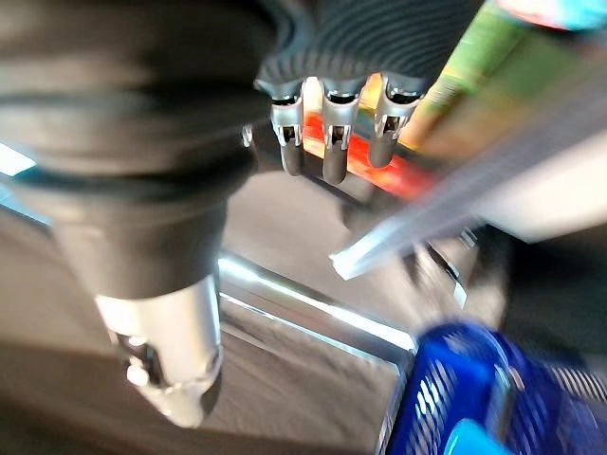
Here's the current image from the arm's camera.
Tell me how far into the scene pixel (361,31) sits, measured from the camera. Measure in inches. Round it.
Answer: 3 inches
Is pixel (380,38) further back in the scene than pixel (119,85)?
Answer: yep
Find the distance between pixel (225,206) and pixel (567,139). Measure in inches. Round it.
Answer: 7 inches
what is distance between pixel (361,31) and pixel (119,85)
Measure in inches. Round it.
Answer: 2 inches
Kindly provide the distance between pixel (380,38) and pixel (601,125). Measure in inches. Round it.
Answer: 5 inches
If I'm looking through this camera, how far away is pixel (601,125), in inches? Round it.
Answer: 5 inches
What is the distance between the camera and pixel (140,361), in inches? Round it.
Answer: 3 inches
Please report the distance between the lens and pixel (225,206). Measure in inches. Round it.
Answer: 3 inches
